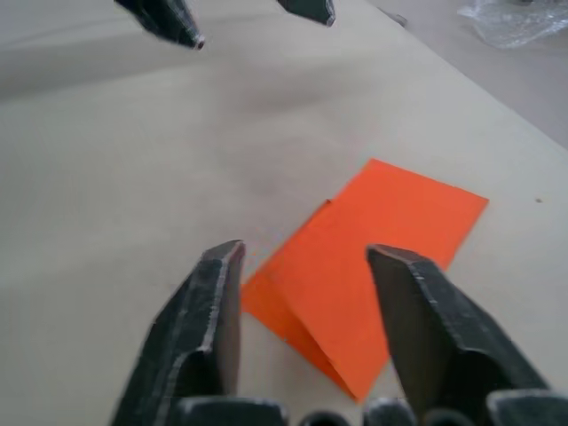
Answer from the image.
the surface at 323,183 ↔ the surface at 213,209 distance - 2.4 inches.
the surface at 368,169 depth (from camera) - 7.7 inches.
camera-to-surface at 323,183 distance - 7.4 inches.
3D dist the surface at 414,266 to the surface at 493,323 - 0.7 inches.
